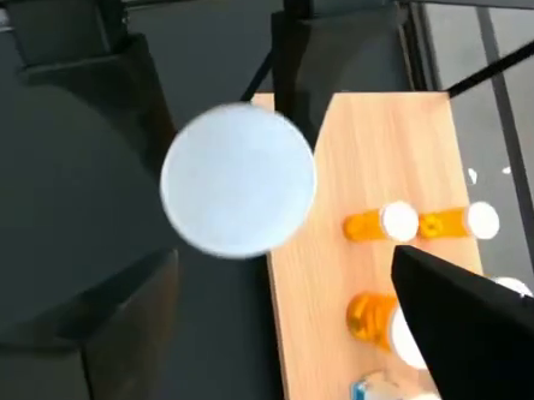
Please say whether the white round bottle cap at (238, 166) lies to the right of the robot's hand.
No.
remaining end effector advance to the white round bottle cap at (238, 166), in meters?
0.009 meters.
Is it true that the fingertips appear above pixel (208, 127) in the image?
No.
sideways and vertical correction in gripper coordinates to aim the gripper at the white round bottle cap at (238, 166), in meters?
Left by 0.013 meters and up by 0.025 meters.
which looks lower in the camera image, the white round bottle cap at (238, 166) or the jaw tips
The jaw tips.
